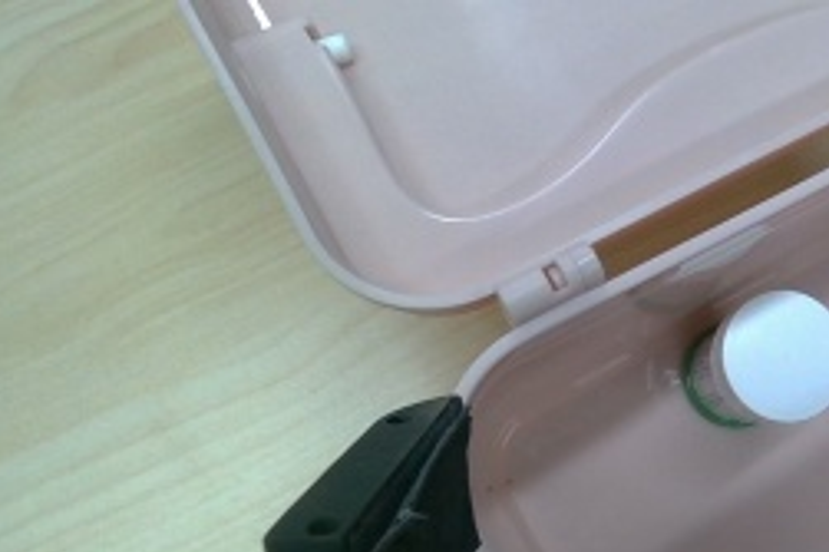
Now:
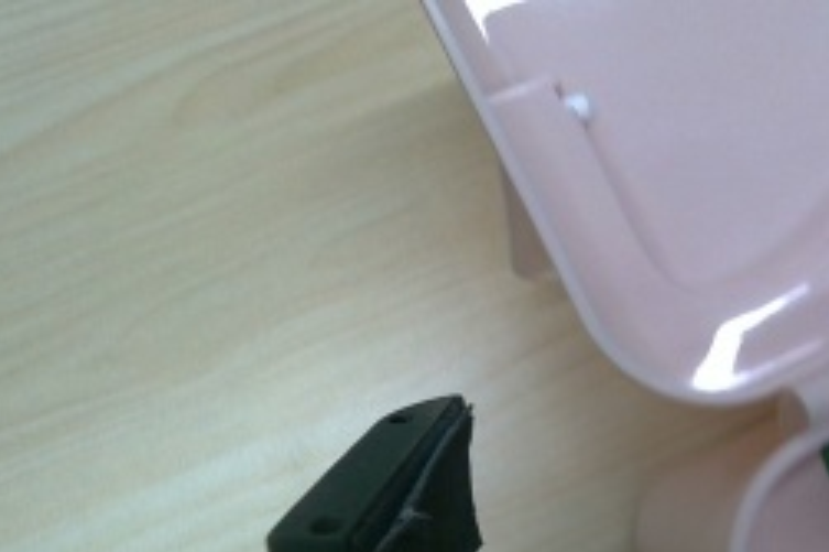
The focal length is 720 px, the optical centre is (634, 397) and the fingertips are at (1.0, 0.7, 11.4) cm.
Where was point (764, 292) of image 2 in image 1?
[525, 209]
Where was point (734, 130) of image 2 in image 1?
[501, 58]
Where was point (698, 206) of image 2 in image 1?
[467, 135]
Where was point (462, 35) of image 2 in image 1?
out of view
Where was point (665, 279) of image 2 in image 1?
[421, 206]
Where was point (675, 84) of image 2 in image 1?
[438, 18]
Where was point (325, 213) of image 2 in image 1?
[175, 182]
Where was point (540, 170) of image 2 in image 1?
[288, 109]
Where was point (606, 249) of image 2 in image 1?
[357, 180]
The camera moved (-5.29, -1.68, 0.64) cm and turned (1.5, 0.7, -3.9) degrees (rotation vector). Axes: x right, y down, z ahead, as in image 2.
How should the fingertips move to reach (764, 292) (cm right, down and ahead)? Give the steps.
In image 1: (525, 209)
Lens distortion: small
With the camera's turn undone = (525, 209) rotated by (-1.5, -0.7, 3.9) degrees = (529, 221)
Disparity in x = 529 − 764 = -235 px
Pixels from centre = 529 − 634 = -105 px
Depth = (focal length × move right − pixels from centre × move ahead) / disparity = (720 × (-5.29) − (-105) × 0.64) / (-235) = (-3808.8 − (-67.2)) / (-235) = -3741.6 / (-235) = 15.9 cm
Right of the camera = (x − centre x) × depth / focal length = (764 − 634) × 15.9 / 720 = 2.9 cm
Down from the camera = (y − centre y) × depth / focal length = (292 − 397) × 15.9 / 720 = -2.3 cm
Offset = (right, down, depth) − fingertips = (2.9, -2.3, 15.9) − (1.0, 0.7, 11.4) = (1.9, -3.0, 4.5) cm
Would the fingertips close on that exact spot? no
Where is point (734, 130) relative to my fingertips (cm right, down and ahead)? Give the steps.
In image 1: (501, 58)
Lens distortion: small
With the camera's turn undone = (501, 58) rotated by (-1.5, -0.7, 3.9) degrees = (516, 72)
Disparity in x = 516 − 734 = -218 px
Pixels from centre = 516 − 634 = -118 px
Depth = (focal length × move right − pixels from centre × move ahead) / disparity = (720 × (-5.29) − (-118) × 0.64) / (-218) = (-3808.8 − (-75.52)) / (-218) = -3733.28 / (-218) = 17.1 cm
Right of the camera = (x − centre x) × depth / focal length = (734 − 634) × 17.1 / 720 = 2.4 cm
Down from the camera = (y − centre y) × depth / focal length = (130 − 397) × 17.1 / 720 = -6.3 cm
Offset = (right, down, depth) − fingertips = (2.4, -6.3, 17.1) − (1.0, 0.7, 11.4) = (1.4, -7.0, 5.7) cm
Would the fingertips close on that exact spot? no
